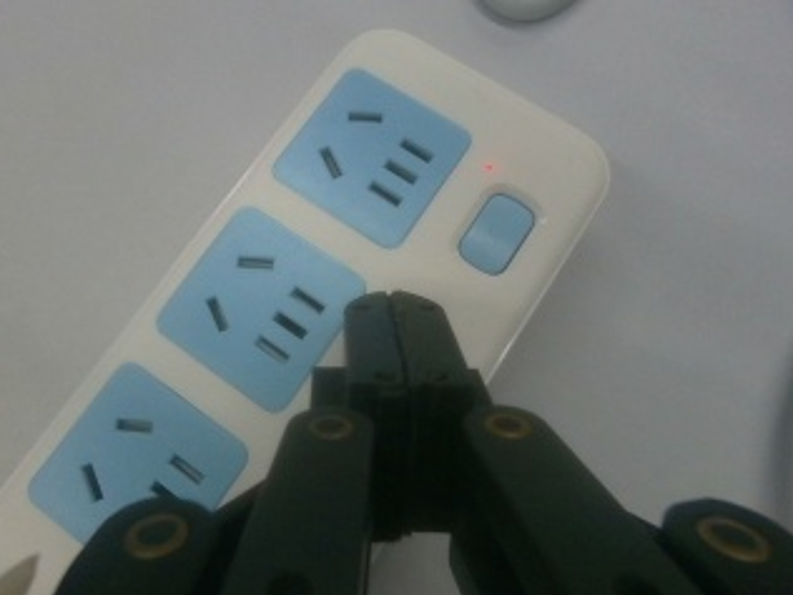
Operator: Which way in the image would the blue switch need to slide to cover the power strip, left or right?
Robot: left
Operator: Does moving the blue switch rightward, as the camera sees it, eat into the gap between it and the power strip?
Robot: no
